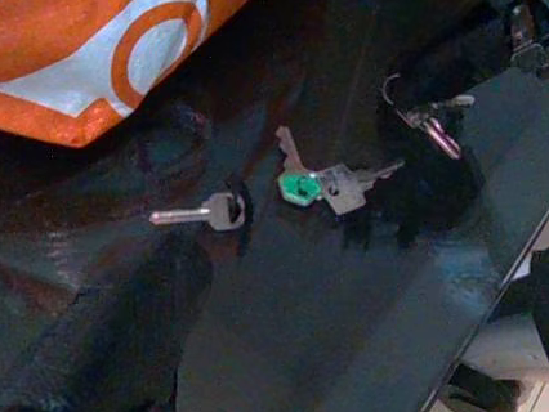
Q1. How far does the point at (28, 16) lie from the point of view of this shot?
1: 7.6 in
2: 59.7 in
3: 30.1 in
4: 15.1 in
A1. 1

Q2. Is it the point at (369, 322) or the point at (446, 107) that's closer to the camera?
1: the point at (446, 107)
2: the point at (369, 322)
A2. 2

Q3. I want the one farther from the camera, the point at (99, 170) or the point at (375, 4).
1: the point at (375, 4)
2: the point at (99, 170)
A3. 1

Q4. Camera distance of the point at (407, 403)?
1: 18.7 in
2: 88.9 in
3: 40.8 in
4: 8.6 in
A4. 4

